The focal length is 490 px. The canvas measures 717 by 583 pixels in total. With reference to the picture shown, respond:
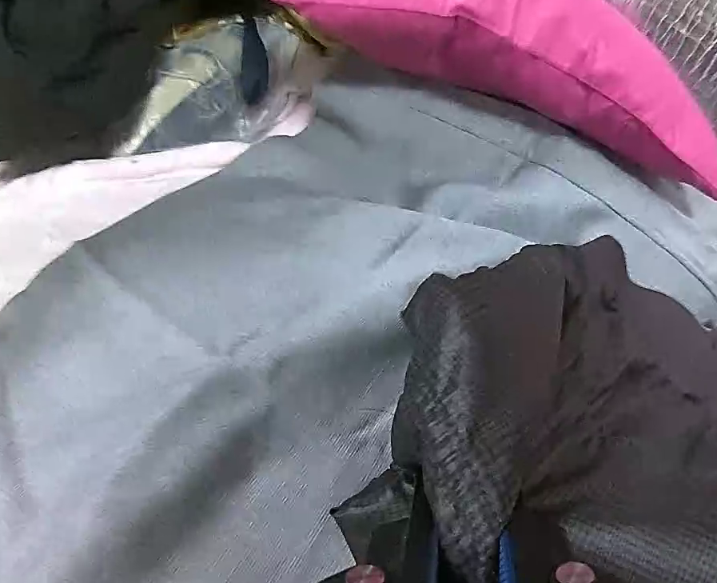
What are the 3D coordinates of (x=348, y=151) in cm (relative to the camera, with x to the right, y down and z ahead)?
(-1.2, -12.3, 42.1)

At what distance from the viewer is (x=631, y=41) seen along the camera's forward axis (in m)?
0.310

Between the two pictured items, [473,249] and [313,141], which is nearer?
[473,249]

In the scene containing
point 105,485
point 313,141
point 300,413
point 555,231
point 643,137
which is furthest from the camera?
point 313,141

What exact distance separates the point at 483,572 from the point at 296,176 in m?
0.345

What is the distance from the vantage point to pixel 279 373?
0.776 ft

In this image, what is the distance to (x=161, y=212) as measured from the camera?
0.328m

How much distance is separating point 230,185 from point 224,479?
0.781 ft

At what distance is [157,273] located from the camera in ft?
0.915

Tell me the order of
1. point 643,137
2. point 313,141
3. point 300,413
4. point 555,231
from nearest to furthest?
1. point 300,413
2. point 643,137
3. point 555,231
4. point 313,141

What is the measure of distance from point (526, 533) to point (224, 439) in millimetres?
155

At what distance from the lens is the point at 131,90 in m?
0.328

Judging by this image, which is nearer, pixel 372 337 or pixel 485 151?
pixel 372 337

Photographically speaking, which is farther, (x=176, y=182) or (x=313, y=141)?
(x=313, y=141)

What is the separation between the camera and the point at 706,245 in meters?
0.365

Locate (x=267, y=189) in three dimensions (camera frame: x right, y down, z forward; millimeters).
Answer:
(-71, -78, 364)

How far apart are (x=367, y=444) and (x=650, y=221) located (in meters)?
0.311

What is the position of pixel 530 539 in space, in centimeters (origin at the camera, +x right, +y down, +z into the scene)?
(3.0, 4.5, 7.7)

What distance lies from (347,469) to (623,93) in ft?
1.030

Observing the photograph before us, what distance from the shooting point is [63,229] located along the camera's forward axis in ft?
0.972

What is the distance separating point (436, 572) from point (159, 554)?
0.138m

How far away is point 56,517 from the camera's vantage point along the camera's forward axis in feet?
0.535

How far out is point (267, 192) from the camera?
362 millimetres
